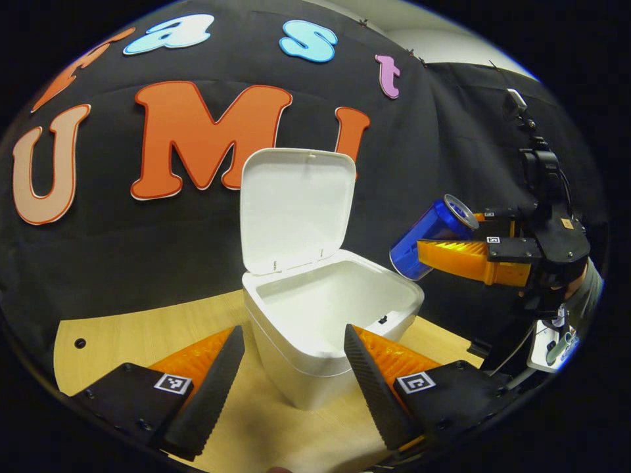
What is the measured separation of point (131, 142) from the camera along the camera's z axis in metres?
0.277

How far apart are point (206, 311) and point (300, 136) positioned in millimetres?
709

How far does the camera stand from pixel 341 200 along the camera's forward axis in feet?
1.233

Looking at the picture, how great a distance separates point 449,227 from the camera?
0.731 feet

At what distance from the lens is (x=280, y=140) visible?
0.529 m

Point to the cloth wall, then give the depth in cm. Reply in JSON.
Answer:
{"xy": [135, 263], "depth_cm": 40.7}

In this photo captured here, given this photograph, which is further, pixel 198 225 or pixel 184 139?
pixel 198 225

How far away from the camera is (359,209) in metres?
0.784

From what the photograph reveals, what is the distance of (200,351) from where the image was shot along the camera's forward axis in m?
0.091

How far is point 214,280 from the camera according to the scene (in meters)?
0.619

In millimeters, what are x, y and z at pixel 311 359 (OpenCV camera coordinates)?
(-1, 135, 171)

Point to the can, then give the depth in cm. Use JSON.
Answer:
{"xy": [430, 236], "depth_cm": 24.6}

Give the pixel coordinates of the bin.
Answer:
(325,328)

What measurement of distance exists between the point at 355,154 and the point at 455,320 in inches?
35.89

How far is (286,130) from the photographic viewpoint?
52.0 cm

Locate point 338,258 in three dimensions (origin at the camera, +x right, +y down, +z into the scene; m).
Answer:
(0.048, 0.050, 0.418)

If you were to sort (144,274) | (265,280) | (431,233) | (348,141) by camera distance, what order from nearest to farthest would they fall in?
(431,233) → (265,280) → (144,274) → (348,141)

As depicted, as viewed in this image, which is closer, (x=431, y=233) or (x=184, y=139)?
(x=431, y=233)

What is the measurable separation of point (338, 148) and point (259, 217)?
1.640ft

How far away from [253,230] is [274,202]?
2.20 inches

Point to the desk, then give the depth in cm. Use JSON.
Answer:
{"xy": [135, 341], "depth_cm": 35.9}
